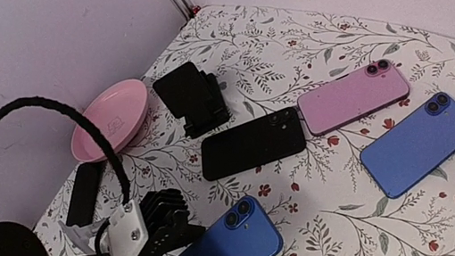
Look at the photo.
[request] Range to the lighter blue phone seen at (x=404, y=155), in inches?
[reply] 11 inches
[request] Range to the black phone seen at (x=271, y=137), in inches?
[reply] 15 inches
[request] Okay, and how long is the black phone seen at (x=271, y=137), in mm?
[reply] 144 millimetres
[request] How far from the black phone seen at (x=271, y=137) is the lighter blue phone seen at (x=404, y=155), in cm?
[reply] 17 centimetres
